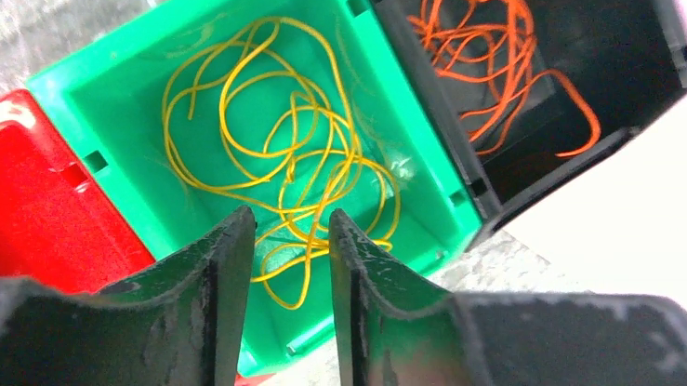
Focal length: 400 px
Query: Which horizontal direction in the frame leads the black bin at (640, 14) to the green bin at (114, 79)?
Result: left
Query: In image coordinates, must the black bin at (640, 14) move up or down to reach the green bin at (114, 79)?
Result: down
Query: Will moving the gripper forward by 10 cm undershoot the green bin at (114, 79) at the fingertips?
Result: no
